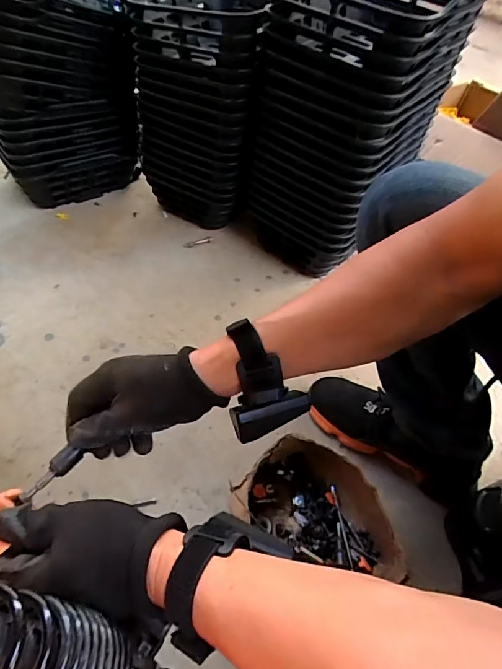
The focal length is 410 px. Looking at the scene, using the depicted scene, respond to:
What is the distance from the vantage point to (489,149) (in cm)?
105.7

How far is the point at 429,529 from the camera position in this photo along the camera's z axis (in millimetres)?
639

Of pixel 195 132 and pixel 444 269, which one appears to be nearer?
pixel 444 269

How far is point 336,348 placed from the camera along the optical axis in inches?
13.81

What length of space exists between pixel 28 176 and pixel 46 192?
0.221 ft

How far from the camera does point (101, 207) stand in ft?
3.298

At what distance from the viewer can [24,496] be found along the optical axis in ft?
1.090

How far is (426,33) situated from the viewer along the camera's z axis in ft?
1.784

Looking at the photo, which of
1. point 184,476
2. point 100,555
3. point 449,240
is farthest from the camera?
point 184,476

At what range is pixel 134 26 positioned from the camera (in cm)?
70.4

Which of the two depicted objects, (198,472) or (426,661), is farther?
(198,472)

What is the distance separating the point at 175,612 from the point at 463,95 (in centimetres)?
159.7

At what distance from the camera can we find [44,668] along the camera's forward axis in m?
0.221

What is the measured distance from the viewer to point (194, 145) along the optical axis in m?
0.808

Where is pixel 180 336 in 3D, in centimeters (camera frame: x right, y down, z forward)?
(-14.1, 0.1, 80.6)

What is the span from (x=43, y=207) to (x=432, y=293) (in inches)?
38.05

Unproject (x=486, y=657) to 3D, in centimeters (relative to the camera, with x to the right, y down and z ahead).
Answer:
(9.0, 12.4, 18.0)

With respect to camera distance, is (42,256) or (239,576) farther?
(42,256)

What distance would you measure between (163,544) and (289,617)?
9.8 centimetres

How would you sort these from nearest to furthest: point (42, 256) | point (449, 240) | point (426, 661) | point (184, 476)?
point (426, 661), point (449, 240), point (184, 476), point (42, 256)

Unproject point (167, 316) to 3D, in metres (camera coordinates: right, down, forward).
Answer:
(-0.172, -0.040, 0.819)

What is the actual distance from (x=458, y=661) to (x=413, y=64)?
659 mm

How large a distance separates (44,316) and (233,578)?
68.2 cm
